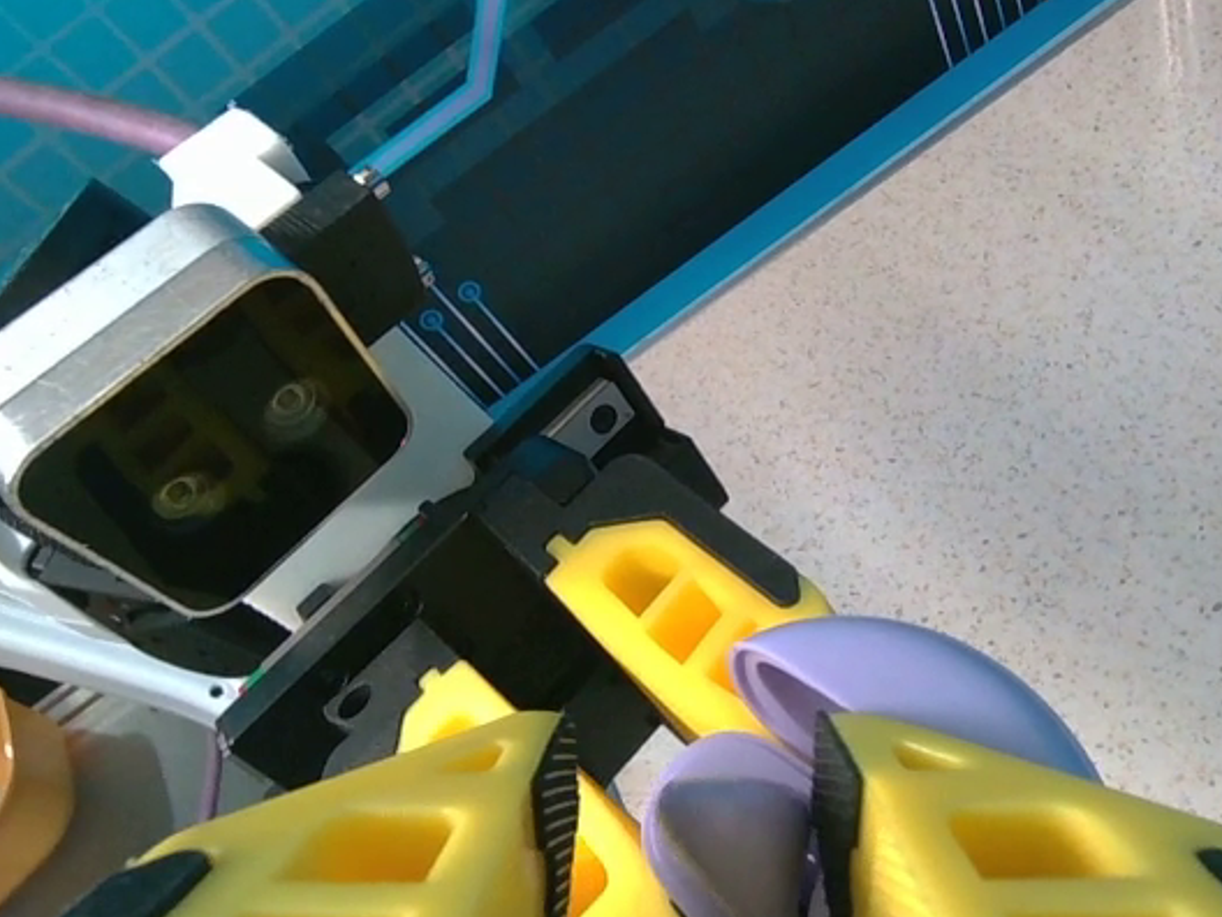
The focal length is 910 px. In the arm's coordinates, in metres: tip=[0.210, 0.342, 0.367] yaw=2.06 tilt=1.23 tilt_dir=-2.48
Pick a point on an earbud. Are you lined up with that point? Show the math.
Earbud: pixel (737, 846)
Where the gripper would land, going straight down: (729, 784)
Offset right in the picture: about -0.001 m
Offset up in the picture: about -0.006 m
Picture right, in the arm's axes = (cos(yaw), sin(yaw)) = (cos(2.06), sin(2.06)) = (-0.470, 0.883)
Picture up, in the arm's axes = (-sin(yaw), cos(yaw)) = (-0.883, -0.470)
Move = offset right * picture right + offset up * picture up = -0.001 * (-0.470, 0.883) + (-0.006) * (-0.883, -0.470) = (0.006, 0.002) m
New position = tip + move = (0.210, 0.342) + (0.006, 0.002) = (0.216, 0.344) m
Distance to move = sqrt(0.006^2 + 0.002^2) = 0.006 m
Lined up (within 0.02 m)? 0.006 < 0.02, so yes
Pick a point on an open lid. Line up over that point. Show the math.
Open lid: pixel (922, 684)
Where the gripper would land, going straight down: (729, 784)
Offset right in the picture: about 0.023 m
Offset up in the picture: about 0.005 m
Picture right, in the arm's axes = (cos(yaw), sin(yaw)) = (cos(2.06), sin(2.06)) = (-0.470, 0.883)
Picture up, in the arm's axes = (-sin(yaw), cos(yaw)) = (-0.883, -0.470)
Move = offset right * picture right + offset up * picture up = 0.023 * (-0.470, 0.883) + 0.005 * (-0.883, -0.470) = (-0.015, 0.018) m
New position = tip + move = (0.210, 0.342) + (-0.015, 0.018) = (0.195, 0.360) m
Distance to move = sqrt((-0.015)^2 + 0.018^2) = 0.023 m
Lined up to begin with (within 0.02 m)? 0.023 >= 0.02, so no
